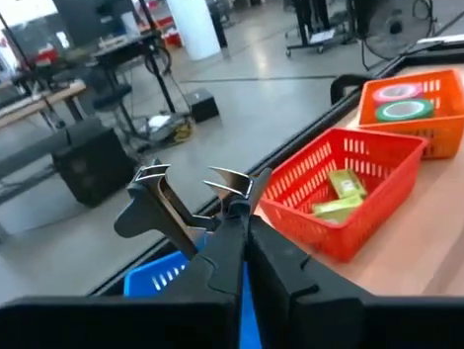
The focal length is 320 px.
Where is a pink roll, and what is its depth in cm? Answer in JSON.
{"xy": [404, 91], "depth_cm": 58.5}
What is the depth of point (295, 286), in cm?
6.2
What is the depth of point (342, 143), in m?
0.506
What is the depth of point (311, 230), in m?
0.391
